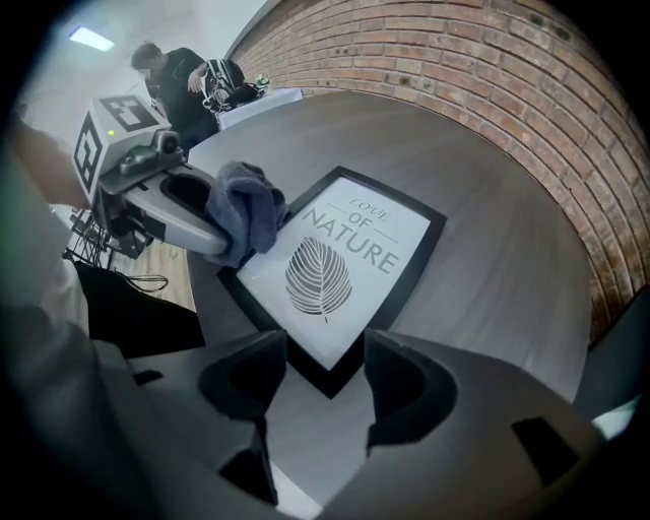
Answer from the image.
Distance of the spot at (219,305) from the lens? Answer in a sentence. Seen from the camera, the spot at (219,305) lies at a depth of 14.3 cm.
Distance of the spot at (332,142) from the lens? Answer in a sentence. Seen from the camera, the spot at (332,142) lies at a depth of 25.9 cm.
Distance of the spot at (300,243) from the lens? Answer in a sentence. Seen from the camera, the spot at (300,243) lies at a depth of 15.9 cm.
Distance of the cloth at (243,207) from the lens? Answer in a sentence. Seen from the camera, the cloth at (243,207) lies at a depth of 10.4 cm.
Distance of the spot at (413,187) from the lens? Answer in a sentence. Seen from the camera, the spot at (413,187) lies at a depth of 18.5 cm.
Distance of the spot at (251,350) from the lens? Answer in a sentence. Seen from the camera, the spot at (251,350) lies at a depth of 6.2 cm.
